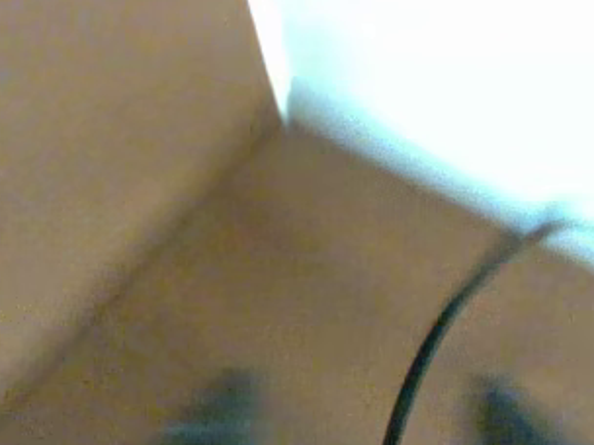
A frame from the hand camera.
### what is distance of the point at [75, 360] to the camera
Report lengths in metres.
0.352 metres

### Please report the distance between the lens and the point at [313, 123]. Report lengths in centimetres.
41.0 centimetres

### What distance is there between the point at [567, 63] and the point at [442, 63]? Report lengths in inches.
2.5 inches

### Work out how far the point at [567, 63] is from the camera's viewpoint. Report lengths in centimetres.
24.4 centimetres

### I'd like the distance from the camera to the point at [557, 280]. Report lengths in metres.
0.332 metres

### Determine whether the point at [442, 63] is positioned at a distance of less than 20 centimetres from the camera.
No

